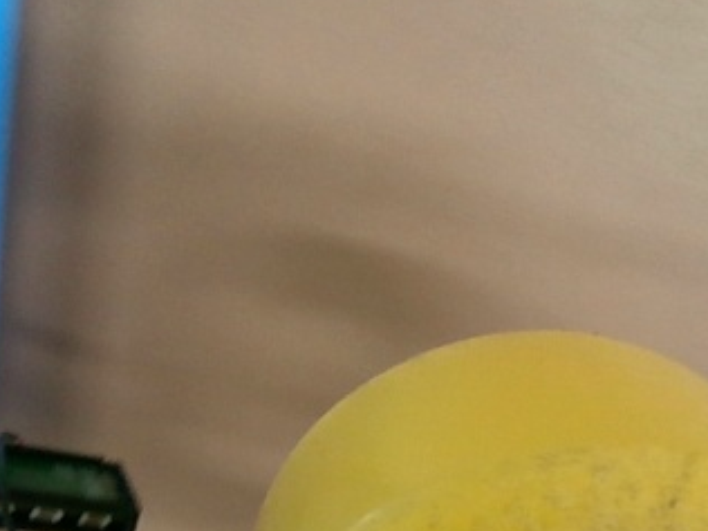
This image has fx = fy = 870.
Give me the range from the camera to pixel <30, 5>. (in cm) Estimated at 28.4 centimeters.
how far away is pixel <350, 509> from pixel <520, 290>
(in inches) ~7.7 inches
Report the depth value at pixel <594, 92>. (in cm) The depth is 27.5 centimeters.
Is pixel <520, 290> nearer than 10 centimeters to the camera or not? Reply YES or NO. NO
